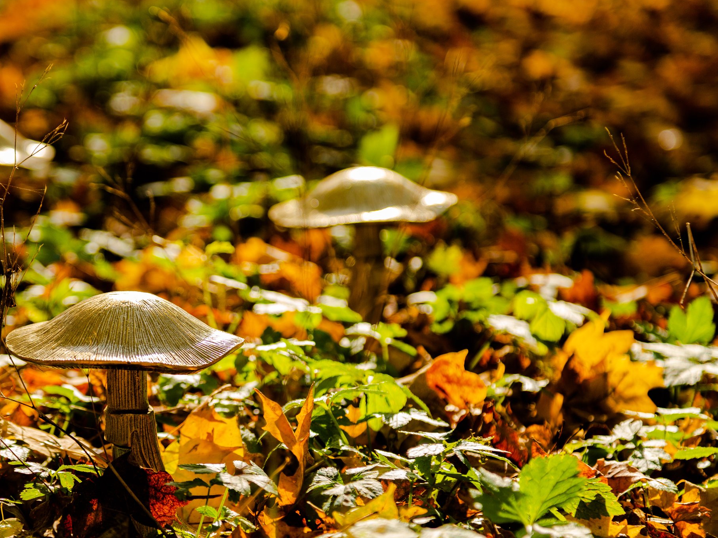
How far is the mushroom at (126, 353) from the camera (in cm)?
182.9
